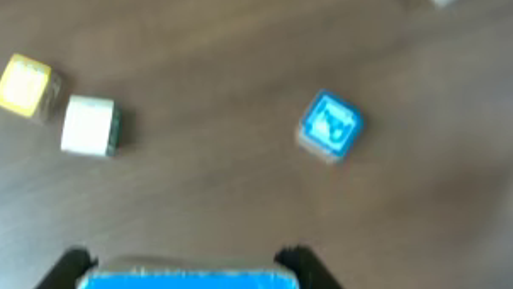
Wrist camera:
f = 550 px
### Compute the depth of the blue-bordered cube at pixel (332, 124) in camera coordinates. Use centimeters.
Around 35.4 centimetres

### how wide would u say the yellow cube at pixel (29, 84) is
Use centimeters.
Around 3.6 centimetres

### Any idea how wide the blue-bordered cube at pixel (332, 124) is in centimeters?
Around 3.5 centimetres

